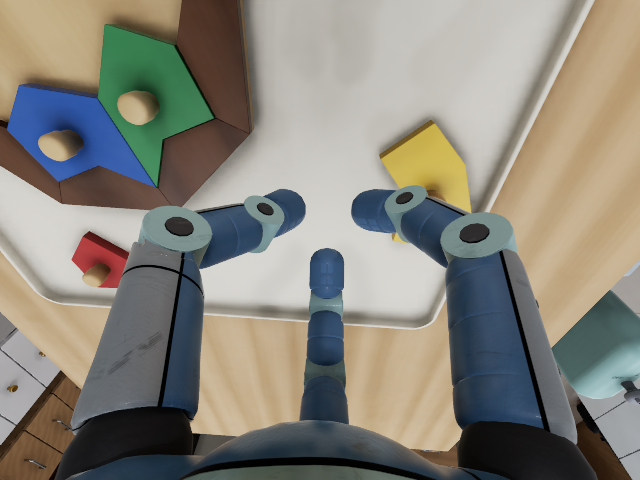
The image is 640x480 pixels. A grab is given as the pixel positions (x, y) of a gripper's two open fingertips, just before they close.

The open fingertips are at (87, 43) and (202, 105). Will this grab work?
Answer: No

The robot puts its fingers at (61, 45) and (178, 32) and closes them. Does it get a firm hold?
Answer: No

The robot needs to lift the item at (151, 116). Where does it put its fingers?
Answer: [[117, 65], [169, 136]]

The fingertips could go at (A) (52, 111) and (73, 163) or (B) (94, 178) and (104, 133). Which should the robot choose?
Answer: A

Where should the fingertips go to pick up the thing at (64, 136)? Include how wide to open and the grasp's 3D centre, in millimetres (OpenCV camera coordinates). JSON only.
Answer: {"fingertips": [[39, 109], [95, 167]], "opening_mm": 37, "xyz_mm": [-148, -58, 164]}

